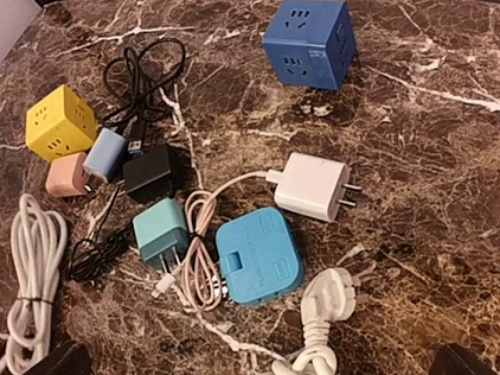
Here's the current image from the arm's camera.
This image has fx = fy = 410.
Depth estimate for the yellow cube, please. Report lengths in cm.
Roughly 38.2 centimeters from the viewpoint.
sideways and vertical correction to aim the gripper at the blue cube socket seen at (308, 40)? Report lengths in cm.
Just 3.6 centimeters to the right and 4.3 centimeters up.
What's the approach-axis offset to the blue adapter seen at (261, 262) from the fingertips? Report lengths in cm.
Roughly 16.3 centimeters.
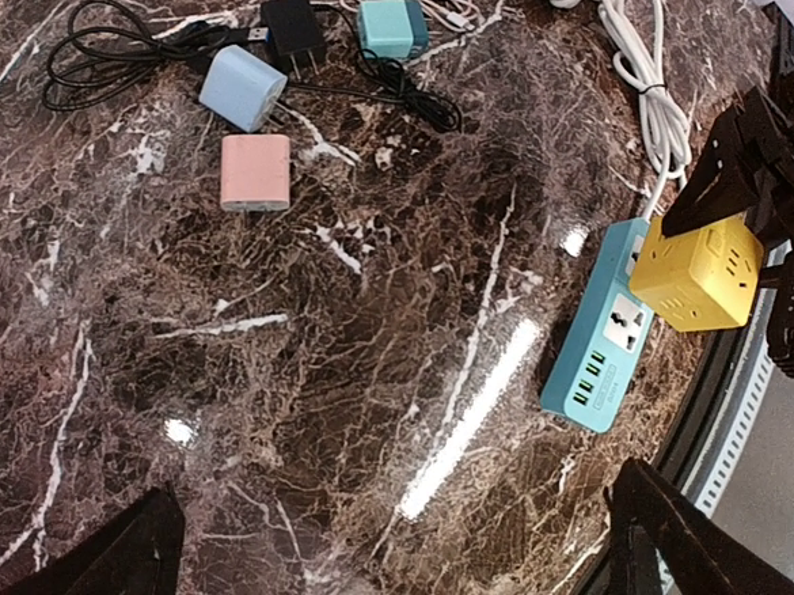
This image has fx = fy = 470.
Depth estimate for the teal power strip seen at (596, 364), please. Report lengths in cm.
Roughly 28.8 centimeters from the viewpoint.
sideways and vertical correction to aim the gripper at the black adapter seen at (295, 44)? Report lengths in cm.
Just 4.9 centimeters to the left and 11.0 centimeters up.
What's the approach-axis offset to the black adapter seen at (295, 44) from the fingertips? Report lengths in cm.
Roughly 25.4 centimeters.
